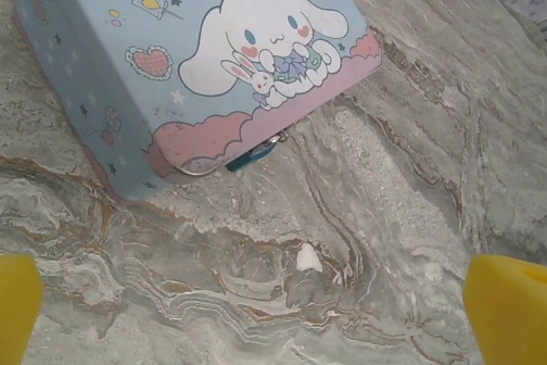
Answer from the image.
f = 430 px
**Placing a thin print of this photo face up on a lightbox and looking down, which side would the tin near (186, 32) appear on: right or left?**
left

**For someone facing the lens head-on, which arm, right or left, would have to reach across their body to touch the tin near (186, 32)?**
left

